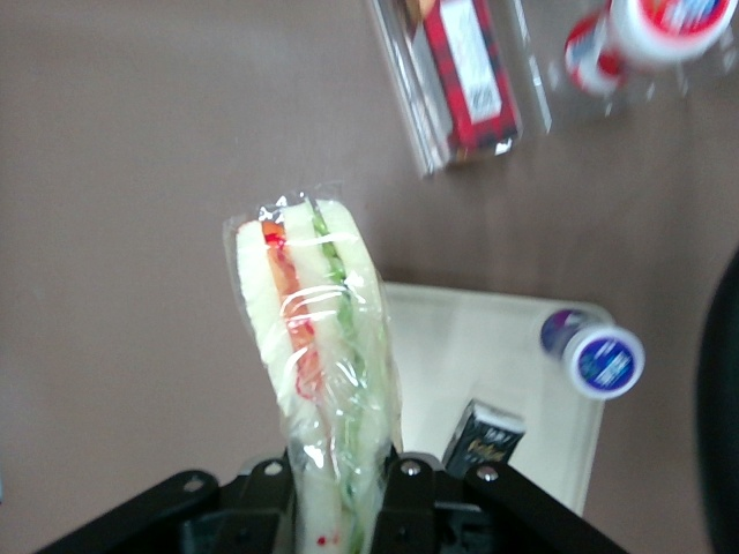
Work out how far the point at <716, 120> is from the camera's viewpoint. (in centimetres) 38.4 centimetres.
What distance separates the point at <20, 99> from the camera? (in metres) 0.405 metres.
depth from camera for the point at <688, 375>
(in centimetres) 42.1 centimetres.
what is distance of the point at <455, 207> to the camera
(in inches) 15.9 inches.
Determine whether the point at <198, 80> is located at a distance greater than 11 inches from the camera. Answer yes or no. Yes.
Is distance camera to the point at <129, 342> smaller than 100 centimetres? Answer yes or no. Yes.
